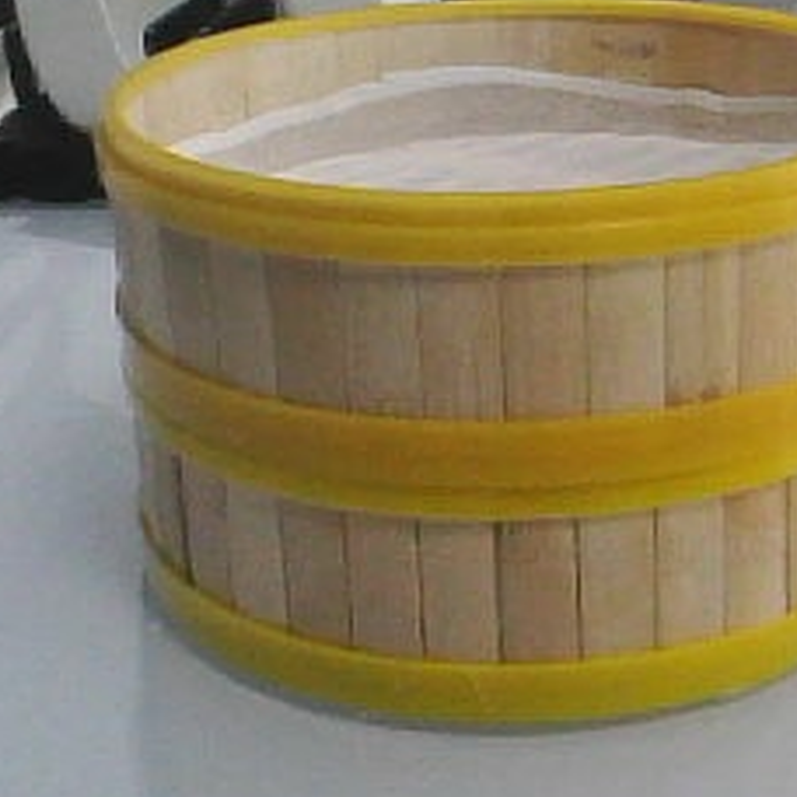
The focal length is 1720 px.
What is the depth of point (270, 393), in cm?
38.3
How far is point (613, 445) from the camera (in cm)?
37.7
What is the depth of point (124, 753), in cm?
39.9
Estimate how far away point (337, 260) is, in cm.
36.3
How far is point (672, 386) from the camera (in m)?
0.377
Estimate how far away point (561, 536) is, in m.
0.384
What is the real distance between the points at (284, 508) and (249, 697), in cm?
5.5
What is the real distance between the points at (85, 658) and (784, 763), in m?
0.180
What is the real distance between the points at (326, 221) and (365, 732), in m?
0.123
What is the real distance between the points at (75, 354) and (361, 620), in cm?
26.8
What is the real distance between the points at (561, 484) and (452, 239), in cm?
6.0
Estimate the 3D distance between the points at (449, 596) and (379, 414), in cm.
4.6
